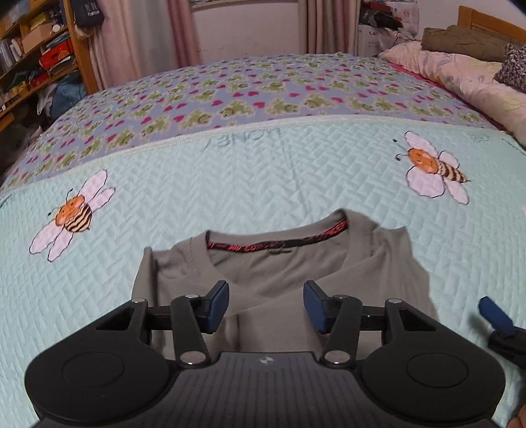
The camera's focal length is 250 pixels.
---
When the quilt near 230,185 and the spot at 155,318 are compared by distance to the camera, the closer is the spot at 155,318.
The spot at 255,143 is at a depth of 0.373 meters.
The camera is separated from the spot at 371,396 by 0.044 meters.
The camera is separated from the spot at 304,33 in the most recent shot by 1.422 meters.
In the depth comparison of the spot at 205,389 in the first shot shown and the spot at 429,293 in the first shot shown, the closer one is the spot at 205,389 in the first shot shown.
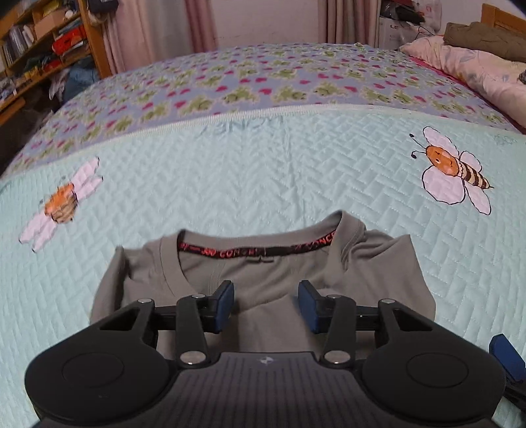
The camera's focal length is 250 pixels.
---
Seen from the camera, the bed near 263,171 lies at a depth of 0.272 meters.
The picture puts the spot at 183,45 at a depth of 1.342 meters.
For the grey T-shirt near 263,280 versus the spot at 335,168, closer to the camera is the grey T-shirt near 263,280.
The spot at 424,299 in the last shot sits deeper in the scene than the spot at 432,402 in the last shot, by 0.107 meters.
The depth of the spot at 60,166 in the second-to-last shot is 0.431 meters.
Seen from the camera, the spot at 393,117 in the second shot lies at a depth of 0.350 meters.
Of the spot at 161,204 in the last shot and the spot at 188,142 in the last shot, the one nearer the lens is the spot at 161,204 in the last shot.
